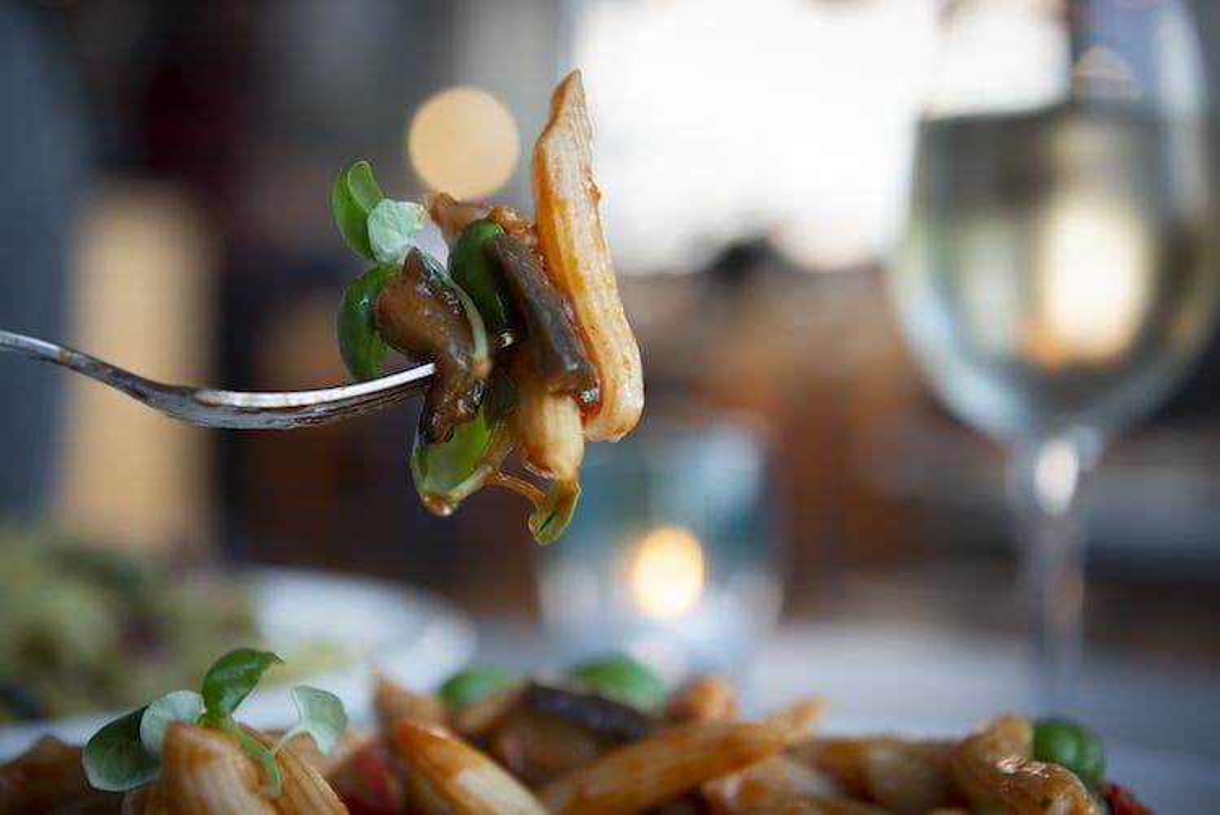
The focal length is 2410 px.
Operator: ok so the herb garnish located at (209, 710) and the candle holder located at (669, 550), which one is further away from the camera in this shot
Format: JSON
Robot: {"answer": "candle holder"}
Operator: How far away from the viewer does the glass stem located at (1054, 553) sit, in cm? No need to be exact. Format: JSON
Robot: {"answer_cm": 58}
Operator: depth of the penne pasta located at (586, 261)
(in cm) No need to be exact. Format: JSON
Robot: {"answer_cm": 39}
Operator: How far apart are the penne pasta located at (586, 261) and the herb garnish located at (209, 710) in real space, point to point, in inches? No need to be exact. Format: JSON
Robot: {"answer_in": 4}
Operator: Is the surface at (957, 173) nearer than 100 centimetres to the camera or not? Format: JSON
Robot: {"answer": true}
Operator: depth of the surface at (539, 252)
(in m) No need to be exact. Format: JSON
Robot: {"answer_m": 0.39}
